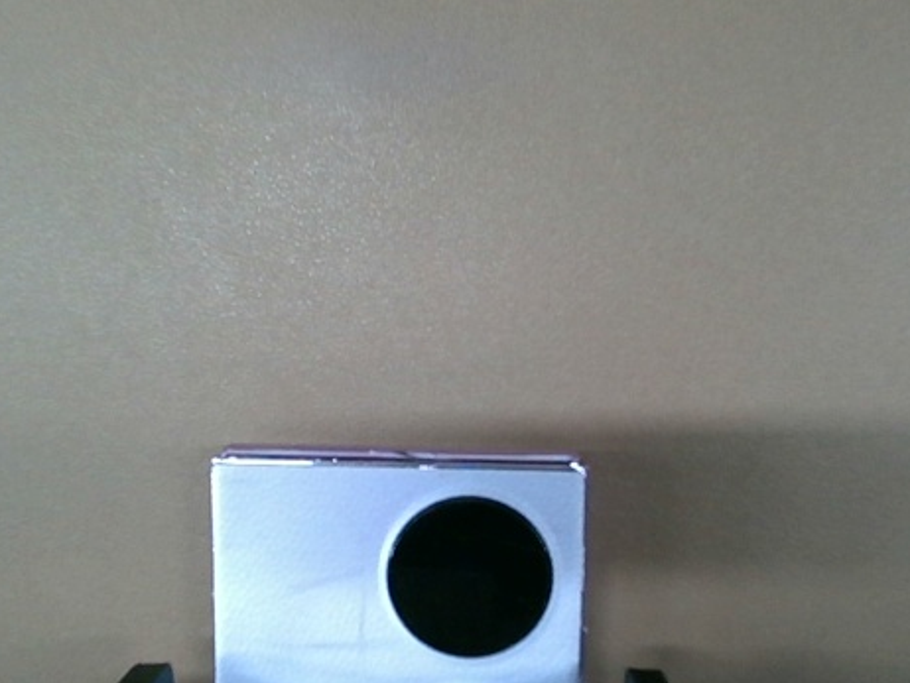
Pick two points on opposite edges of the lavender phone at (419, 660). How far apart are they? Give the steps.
Real size ~ 7.3 cm
Edge pixels: (216, 657), (582, 663)
Size in the image = sqrt((582 - 216)**2 + (663 - 657)**2) = 366 px
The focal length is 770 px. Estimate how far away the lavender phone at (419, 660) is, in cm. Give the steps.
Distance from the camera = focal length * real size / size in the image = 770 * 7.3 / 366 = 15.4 cm
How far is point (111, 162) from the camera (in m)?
0.164
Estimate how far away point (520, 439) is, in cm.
16.3
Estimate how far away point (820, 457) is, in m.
0.160
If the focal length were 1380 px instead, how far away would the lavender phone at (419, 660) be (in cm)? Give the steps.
Distance from the camera = focal length * real size / size in the image = 1380 * 7.3 / 366 = 27.5 cm
